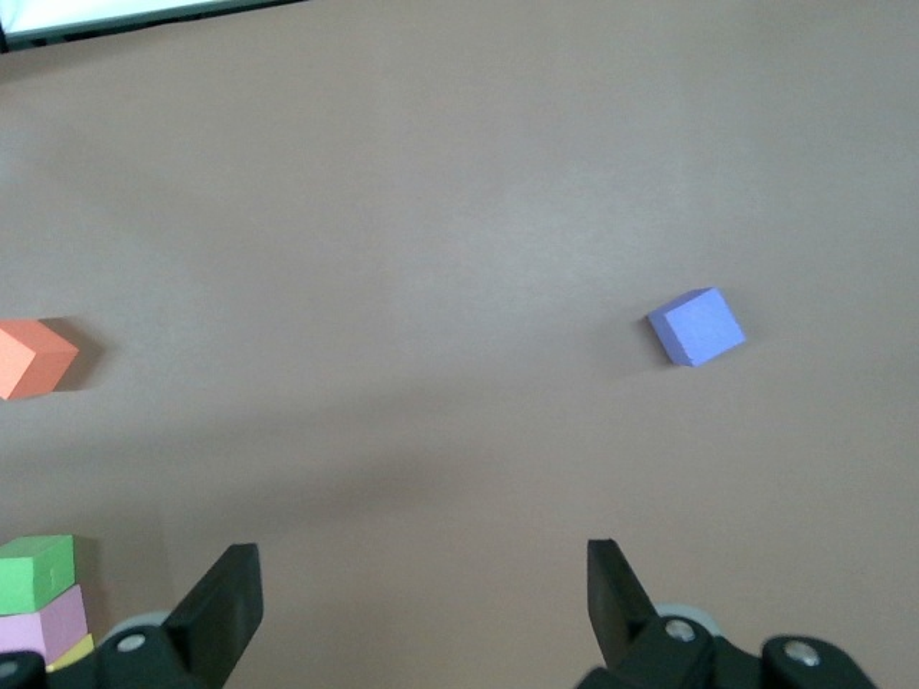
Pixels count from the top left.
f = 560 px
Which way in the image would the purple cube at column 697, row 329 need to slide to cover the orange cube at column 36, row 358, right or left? left
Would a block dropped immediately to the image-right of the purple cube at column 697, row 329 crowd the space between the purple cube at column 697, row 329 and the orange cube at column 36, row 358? no
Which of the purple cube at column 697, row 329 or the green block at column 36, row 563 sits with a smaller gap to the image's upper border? the purple cube
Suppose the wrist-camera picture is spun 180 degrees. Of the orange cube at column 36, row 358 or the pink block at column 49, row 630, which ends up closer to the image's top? the pink block
